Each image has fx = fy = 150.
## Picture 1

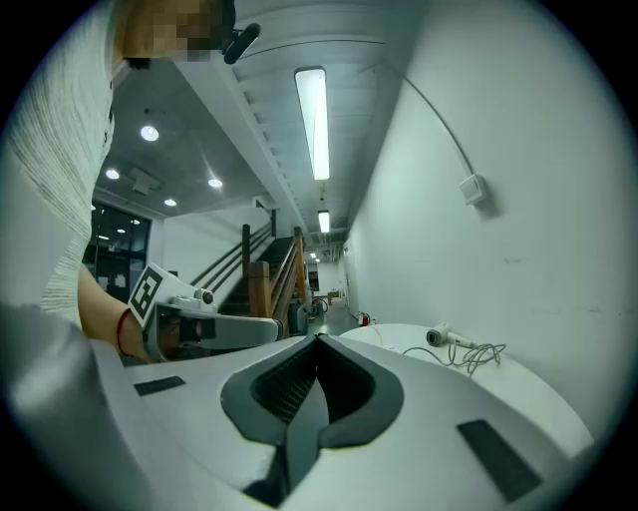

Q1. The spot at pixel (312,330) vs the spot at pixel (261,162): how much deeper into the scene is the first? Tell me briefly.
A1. Approximately 1.37 m.

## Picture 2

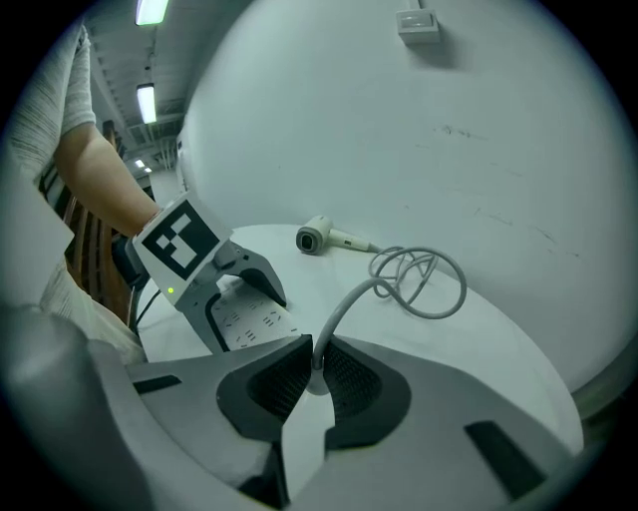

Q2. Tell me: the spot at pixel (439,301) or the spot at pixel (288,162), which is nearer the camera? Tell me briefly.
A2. The spot at pixel (439,301), I think.

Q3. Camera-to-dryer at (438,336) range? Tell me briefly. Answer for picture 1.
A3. About 0.46 m.

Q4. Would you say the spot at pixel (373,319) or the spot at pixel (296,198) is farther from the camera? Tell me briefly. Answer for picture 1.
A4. The spot at pixel (296,198).

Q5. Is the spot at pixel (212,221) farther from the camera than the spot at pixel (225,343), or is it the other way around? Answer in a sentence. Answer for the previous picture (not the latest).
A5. My answer is the spot at pixel (212,221).

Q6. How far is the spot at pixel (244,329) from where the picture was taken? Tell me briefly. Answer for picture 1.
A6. Looks like 0.12 m.

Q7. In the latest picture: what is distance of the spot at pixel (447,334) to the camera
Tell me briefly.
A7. Close to 0.18 m.

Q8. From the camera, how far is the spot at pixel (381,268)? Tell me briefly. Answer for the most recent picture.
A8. Roughly 0.32 m.

